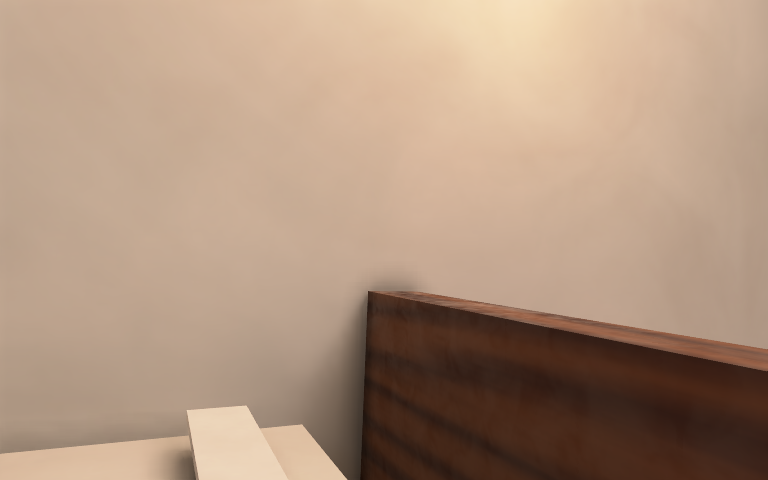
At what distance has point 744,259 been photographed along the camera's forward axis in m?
1.078

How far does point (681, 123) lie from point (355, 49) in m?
0.687

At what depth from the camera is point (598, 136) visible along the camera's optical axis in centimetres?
91.5

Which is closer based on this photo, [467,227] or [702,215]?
[467,227]

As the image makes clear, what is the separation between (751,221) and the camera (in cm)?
109.0

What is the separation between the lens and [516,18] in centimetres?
84.5

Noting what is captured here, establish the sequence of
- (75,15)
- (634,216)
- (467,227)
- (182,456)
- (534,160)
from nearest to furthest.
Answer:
(182,456) → (75,15) → (467,227) → (534,160) → (634,216)

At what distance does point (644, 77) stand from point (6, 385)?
1097mm

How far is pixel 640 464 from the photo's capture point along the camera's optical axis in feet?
1.028

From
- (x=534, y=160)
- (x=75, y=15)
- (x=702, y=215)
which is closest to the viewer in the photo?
(x=75, y=15)

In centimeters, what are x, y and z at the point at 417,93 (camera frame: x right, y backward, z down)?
(5.0, -76.8, -22.1)

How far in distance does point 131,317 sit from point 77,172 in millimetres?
179

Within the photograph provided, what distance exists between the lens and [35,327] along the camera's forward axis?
568 millimetres

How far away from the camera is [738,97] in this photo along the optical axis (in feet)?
3.539

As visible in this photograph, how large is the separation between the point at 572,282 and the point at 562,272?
29mm

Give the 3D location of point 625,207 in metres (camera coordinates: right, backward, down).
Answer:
(0.445, -0.940, -0.060)

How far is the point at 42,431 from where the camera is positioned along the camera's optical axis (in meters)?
0.569

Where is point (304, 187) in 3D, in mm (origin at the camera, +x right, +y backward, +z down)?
(-108, -695, -72)

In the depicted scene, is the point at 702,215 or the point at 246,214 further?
the point at 702,215

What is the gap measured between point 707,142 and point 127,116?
41.54 inches

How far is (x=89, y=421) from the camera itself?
588 millimetres

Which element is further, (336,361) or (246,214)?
(336,361)

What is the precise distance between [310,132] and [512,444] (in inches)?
18.46
